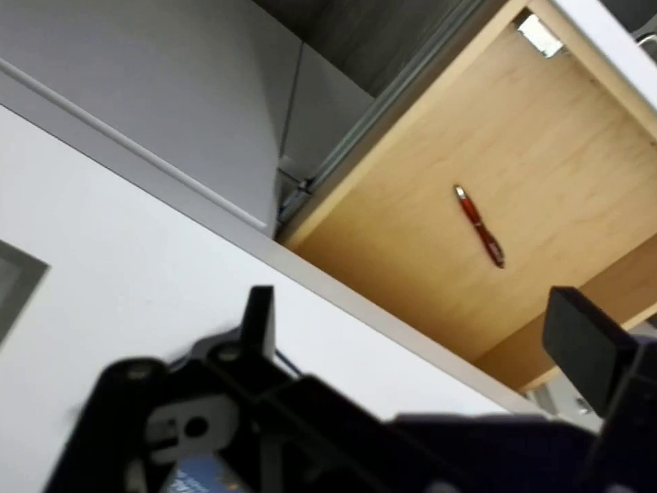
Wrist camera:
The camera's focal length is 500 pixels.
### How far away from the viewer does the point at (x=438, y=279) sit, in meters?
0.645

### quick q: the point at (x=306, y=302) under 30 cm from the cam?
no

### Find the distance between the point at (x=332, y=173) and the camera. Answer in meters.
0.518

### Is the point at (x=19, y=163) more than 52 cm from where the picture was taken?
no

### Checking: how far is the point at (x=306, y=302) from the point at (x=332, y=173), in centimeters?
14.1

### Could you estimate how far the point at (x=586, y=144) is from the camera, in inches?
21.4

